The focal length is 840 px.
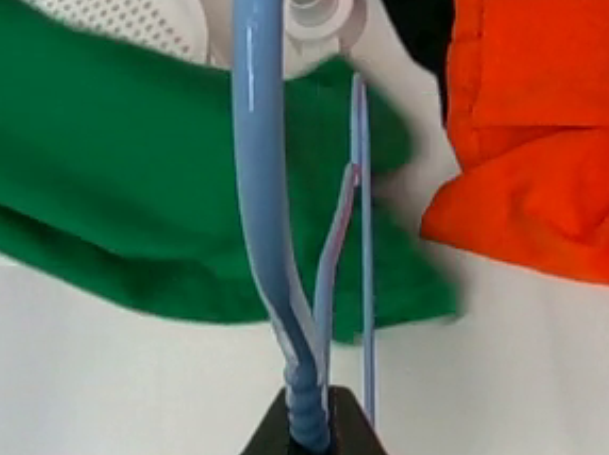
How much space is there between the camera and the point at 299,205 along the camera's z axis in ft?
1.78

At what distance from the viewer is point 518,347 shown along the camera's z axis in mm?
497

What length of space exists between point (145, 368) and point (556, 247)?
0.999 ft

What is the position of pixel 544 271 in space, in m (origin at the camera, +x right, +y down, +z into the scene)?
(0.144, 0.027, 0.497)

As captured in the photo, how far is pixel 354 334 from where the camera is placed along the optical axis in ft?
1.76

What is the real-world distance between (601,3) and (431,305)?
0.20m

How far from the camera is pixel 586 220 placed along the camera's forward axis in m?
0.48

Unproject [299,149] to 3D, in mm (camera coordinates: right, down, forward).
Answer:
(-3, -50, 553)

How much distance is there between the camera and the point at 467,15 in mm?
552

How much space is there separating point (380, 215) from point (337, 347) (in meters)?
0.09

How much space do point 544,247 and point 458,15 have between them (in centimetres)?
16.8

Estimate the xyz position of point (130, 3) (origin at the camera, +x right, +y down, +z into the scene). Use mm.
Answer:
(-142, -183, 708)

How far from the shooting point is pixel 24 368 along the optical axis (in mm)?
656

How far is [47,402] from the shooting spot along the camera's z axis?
63.6 centimetres

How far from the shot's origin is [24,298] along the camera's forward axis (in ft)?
2.21

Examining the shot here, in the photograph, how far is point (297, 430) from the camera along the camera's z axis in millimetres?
118
